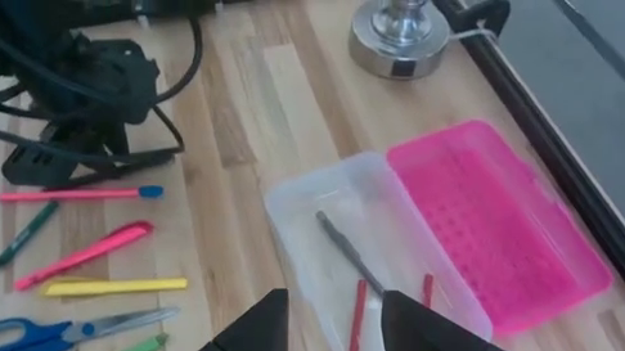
Which side of the grey pen at (x=340, y=239), left or right in the camera view, faces away from the green pen at (x=8, y=255)?
Answer:
Right.
In a mirrored copy of the camera image, which side of the green pen at (x=8, y=255) would the grey pen at (x=340, y=239) appear on: right or left?
Answer:
Left.
